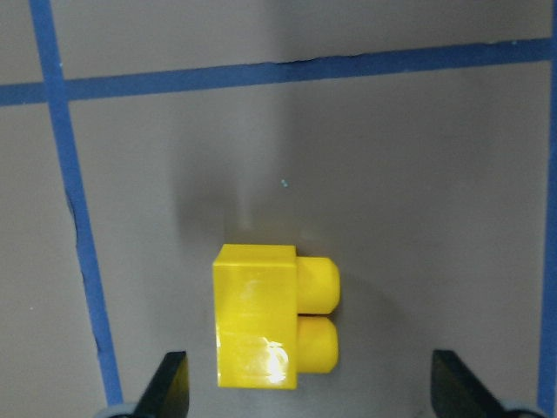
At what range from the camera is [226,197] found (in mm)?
186

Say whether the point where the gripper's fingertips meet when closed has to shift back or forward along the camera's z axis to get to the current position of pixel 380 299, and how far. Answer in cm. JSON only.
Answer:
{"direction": "forward", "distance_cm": 3.4}

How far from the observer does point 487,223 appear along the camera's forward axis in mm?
183

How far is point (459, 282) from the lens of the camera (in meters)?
0.19

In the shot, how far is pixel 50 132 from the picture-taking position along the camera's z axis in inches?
7.34

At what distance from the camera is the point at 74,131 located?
7.28 inches

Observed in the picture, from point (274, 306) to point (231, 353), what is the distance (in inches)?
1.11

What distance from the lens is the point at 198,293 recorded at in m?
0.20

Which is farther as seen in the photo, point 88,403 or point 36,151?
point 88,403

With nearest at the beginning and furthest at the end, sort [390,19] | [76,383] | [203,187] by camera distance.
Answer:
1. [390,19]
2. [203,187]
3. [76,383]

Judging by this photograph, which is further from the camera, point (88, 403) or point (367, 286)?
point (88, 403)

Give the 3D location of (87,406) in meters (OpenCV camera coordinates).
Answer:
(-0.107, 0.109, 0.221)

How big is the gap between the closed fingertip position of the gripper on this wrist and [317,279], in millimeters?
34

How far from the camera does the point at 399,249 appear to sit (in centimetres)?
18.8

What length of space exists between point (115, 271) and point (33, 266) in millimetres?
42

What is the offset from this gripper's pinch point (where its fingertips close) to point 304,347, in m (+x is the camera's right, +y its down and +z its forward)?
(-0.002, 0.003, 0.019)

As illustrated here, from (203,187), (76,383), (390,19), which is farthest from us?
(76,383)

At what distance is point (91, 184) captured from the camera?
7.50 inches

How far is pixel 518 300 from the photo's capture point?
190mm

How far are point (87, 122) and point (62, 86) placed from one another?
0.02 m

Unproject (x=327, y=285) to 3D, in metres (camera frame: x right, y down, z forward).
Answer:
(0.020, 0.035, 0.181)

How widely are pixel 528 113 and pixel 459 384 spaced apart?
4.62 inches

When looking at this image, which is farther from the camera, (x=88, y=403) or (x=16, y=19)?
(x=88, y=403)

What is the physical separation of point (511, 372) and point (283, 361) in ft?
0.39

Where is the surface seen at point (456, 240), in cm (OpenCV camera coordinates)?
(8.0, 1.5, 18.6)

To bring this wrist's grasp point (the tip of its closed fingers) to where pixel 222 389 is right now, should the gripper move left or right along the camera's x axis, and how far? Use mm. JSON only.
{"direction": "left", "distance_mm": 44}
